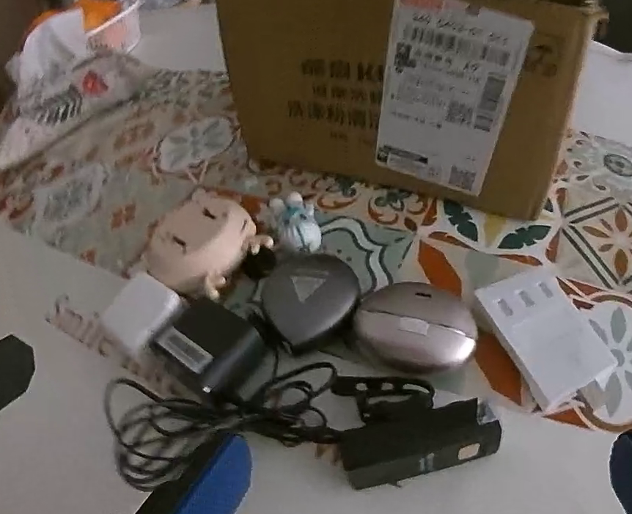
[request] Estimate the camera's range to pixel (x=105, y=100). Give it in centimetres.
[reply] 50
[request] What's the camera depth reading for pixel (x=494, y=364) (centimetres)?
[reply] 22
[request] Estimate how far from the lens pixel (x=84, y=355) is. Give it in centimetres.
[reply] 27
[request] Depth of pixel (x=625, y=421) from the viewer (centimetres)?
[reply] 18
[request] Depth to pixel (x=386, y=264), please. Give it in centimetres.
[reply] 28
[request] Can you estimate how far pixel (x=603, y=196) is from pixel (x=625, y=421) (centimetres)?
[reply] 19
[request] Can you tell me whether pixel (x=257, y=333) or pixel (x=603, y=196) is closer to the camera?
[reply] pixel (x=257, y=333)
